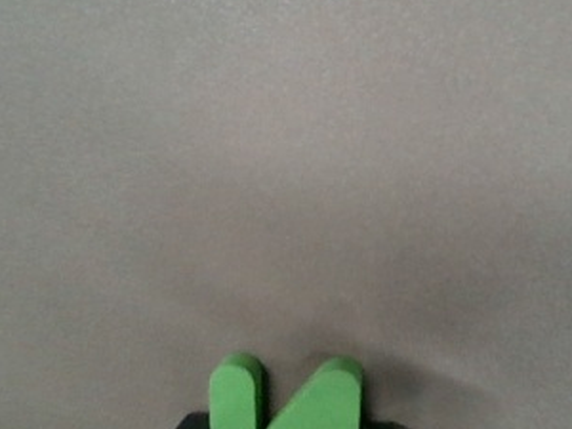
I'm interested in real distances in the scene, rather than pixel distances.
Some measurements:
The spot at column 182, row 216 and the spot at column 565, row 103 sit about 3 inches from each other.
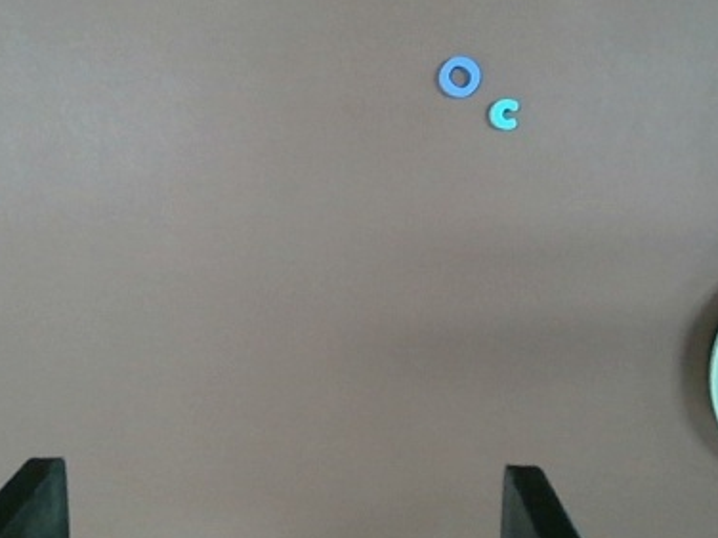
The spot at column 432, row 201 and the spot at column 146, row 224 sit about 9 inches from each other.
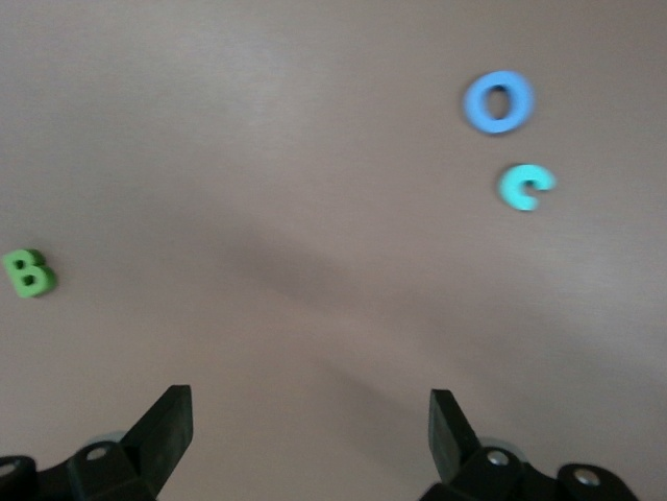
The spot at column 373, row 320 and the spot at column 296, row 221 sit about 3 inches from each other.
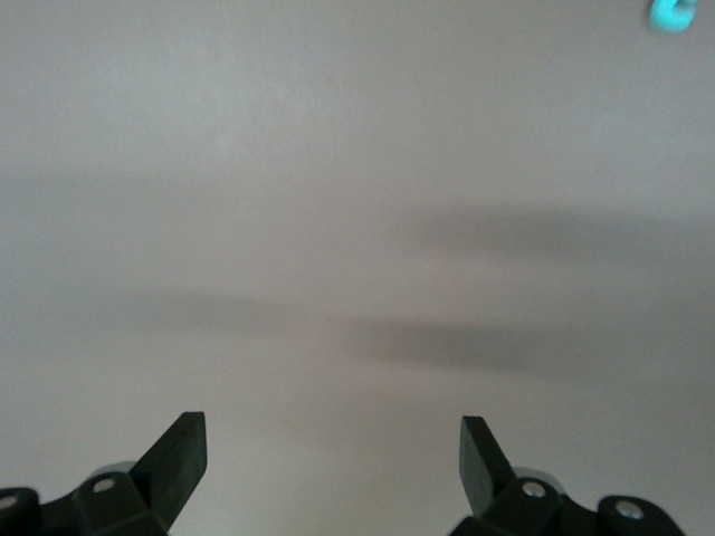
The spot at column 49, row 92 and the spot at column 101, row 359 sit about 8 inches from each other.
